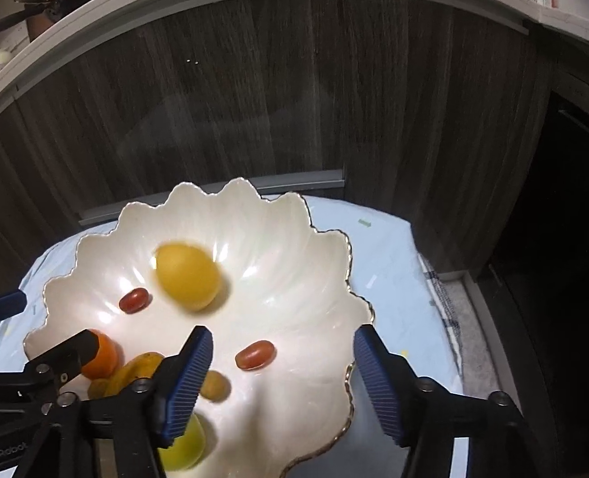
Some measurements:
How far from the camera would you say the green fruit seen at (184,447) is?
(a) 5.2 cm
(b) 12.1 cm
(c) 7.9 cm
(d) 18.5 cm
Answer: b
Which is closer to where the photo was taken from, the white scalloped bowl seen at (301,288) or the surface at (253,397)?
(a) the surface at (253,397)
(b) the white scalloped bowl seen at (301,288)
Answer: a
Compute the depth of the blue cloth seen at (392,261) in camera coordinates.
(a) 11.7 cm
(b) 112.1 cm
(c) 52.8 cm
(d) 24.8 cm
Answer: d
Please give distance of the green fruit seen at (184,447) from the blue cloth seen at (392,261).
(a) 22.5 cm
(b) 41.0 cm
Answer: a
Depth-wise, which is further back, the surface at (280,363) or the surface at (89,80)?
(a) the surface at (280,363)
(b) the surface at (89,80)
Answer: b
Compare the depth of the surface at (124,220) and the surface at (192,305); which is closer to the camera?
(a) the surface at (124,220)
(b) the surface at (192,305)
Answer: b
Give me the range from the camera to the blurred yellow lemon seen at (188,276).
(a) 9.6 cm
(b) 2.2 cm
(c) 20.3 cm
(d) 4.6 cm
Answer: c
